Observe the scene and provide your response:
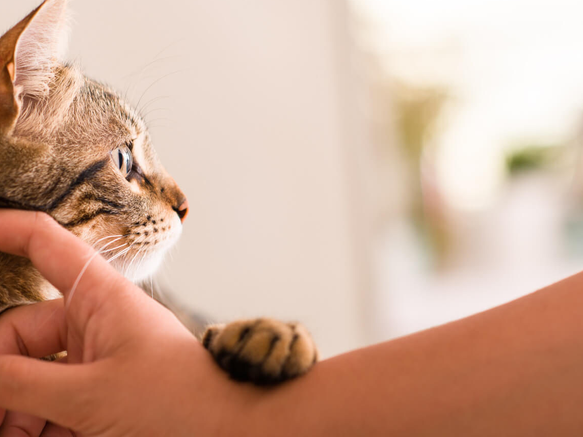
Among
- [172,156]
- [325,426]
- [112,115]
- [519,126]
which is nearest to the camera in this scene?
[325,426]

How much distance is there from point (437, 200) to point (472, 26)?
1.90ft

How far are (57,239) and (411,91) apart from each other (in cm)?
175

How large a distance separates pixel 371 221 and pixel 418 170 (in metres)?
0.28

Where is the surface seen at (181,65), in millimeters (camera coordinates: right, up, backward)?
(-312, 430, -1806)

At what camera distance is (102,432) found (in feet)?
1.56

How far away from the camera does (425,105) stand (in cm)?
215

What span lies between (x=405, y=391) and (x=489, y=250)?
1832mm

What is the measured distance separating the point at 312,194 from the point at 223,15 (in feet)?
1.90

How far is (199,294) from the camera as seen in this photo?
185cm

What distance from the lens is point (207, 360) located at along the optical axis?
0.49 m

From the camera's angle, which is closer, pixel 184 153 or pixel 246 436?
pixel 246 436

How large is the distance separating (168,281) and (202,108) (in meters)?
0.50

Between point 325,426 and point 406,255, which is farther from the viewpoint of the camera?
point 406,255

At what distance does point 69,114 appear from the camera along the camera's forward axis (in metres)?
0.74

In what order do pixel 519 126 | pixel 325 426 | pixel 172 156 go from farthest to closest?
pixel 519 126, pixel 172 156, pixel 325 426

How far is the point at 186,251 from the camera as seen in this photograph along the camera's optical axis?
1.85m

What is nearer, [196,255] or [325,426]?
[325,426]

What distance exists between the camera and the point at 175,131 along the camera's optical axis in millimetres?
1801

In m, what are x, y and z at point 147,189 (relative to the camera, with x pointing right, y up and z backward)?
(-0.18, 0.04, -0.79)

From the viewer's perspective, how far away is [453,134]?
7.12 ft

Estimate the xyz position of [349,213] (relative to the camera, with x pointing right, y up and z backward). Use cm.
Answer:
(18, 1, -200)

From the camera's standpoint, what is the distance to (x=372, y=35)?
2.07 m
